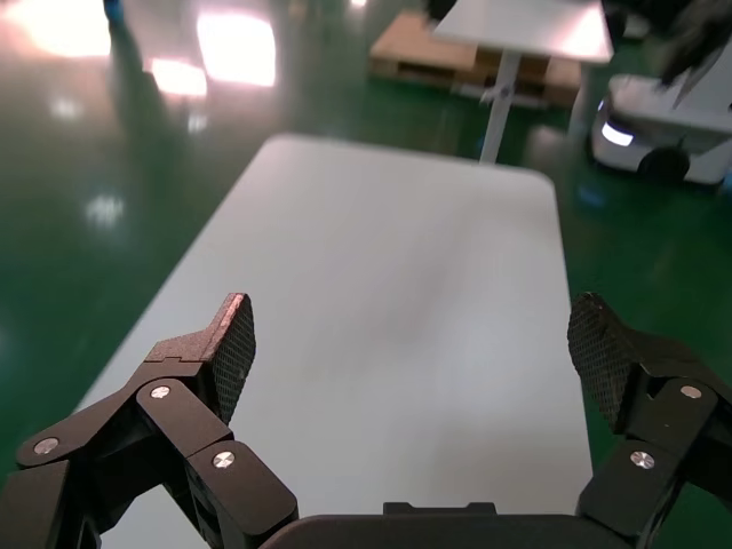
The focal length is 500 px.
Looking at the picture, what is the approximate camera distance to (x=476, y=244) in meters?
0.829

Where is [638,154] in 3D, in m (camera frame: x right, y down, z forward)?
(1.211, -0.531, 2.186)

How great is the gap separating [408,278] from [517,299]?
0.546ft

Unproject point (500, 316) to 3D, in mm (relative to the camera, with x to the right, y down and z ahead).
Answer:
(195, 61, 719)

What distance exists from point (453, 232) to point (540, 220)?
0.174 metres

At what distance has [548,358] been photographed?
674 mm

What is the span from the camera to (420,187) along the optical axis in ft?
3.056

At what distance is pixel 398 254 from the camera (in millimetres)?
792

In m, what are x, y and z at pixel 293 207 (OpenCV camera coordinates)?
(-0.123, -0.113, 0.847)

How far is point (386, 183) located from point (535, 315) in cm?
37.0

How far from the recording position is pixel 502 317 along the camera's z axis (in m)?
0.717

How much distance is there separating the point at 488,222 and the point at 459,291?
7.44 inches

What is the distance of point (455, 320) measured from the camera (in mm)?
706

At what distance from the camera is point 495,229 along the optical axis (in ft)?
2.835

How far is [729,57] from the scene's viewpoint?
6.164 feet

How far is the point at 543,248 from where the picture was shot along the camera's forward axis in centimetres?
83.9
